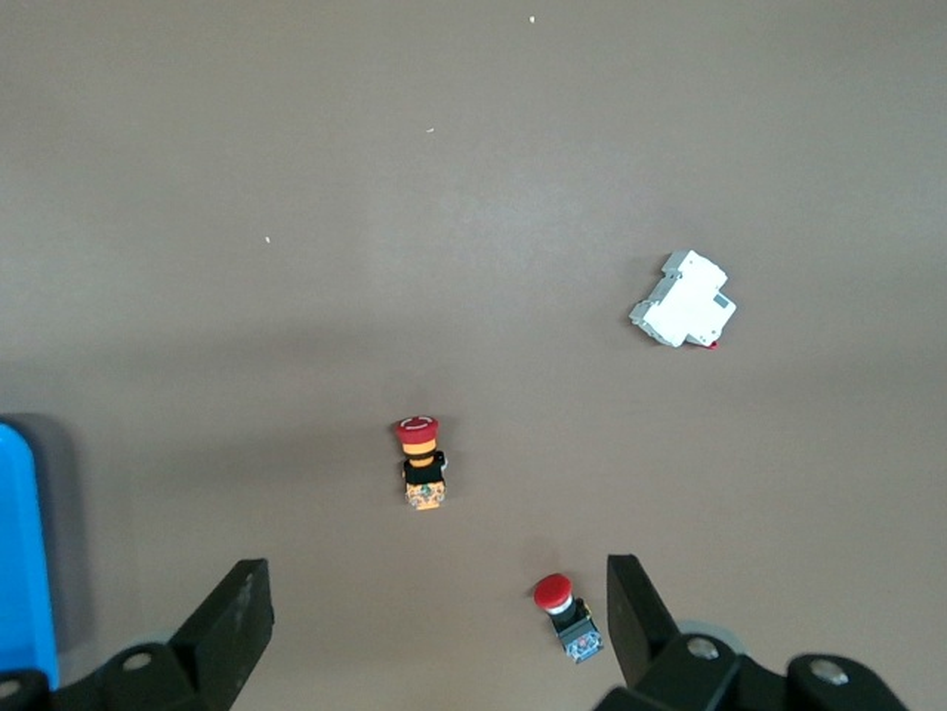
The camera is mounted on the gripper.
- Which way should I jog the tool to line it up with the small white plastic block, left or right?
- right
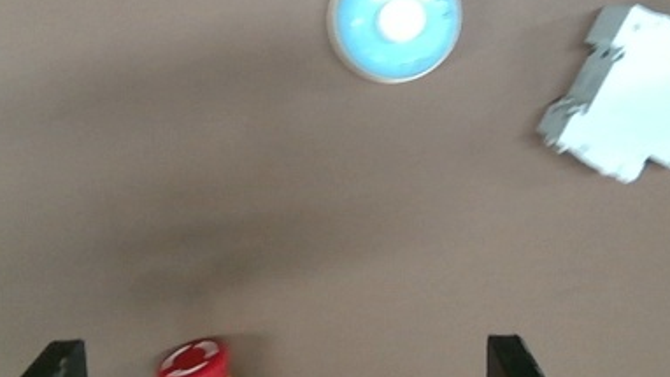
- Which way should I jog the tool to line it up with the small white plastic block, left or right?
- right
